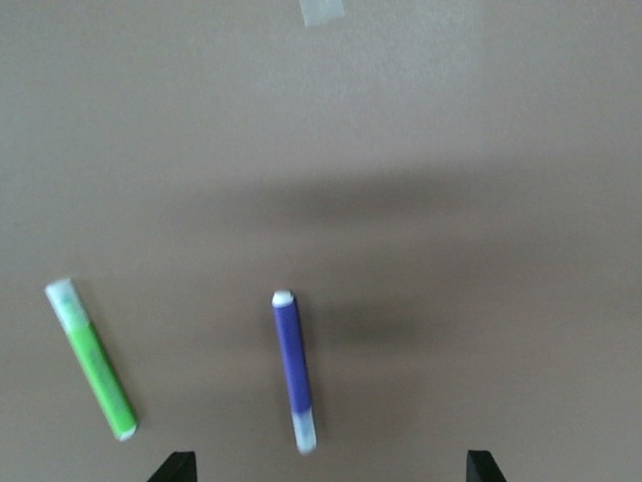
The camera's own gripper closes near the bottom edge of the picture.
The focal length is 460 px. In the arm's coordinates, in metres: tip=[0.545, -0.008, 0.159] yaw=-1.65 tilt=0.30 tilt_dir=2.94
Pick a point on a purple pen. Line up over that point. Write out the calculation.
Purple pen: at (285, 306)
Spot straight below the gripper: (354, 286)
Offset right in the image ~ -0.048 m
Offset up in the image ~ -0.011 m
Image right, in the arm's axes = (cos(yaw), sin(yaw)) = (cos(-1.65), sin(-1.65)) = (-0.079, -0.997)
Image up, in the arm's axes = (-sin(yaw), cos(yaw)) = (0.997, -0.079)
Move = offset right * image right + offset up * image up = -0.048 * (-0.079, -0.997) + (-0.011) * (0.997, -0.079) = (-0.007, 0.049) m
New position = tip + move = (0.545, -0.008) + (-0.007, 0.049) = (0.538, 0.041) m
Distance to move = sqrt((-0.007)**2 + 0.049**2) = 0.049 m
Lined up already (within 0.02 m)? 0.049 >= 0.02, so no
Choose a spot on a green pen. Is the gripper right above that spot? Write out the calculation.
Green pen: at (63, 294)
Spot straight below the gripper: (354, 286)
Offset right in the image ~ -0.206 m
Offset up in the image ~ -0.001 m
Image right, in the arm's axes = (cos(yaw), sin(yaw)) = (cos(-1.65), sin(-1.65)) = (-0.079, -0.997)
Image up, in the arm's axes = (-sin(yaw), cos(yaw)) = (0.997, -0.079)
Move = offset right * image right + offset up * image up = -0.206 * (-0.079, -0.997) + (-0.001) * (0.997, -0.079) = (0.015, 0.205) m
New position = tip + move = (0.545, -0.008) + (0.015, 0.205) = (0.560, 0.197) m
Distance to move = sqrt(0.015**2 + 0.205**2) = 0.206 m
Lined up (within 0.02 m)? 0.206 >= 0.02, so no
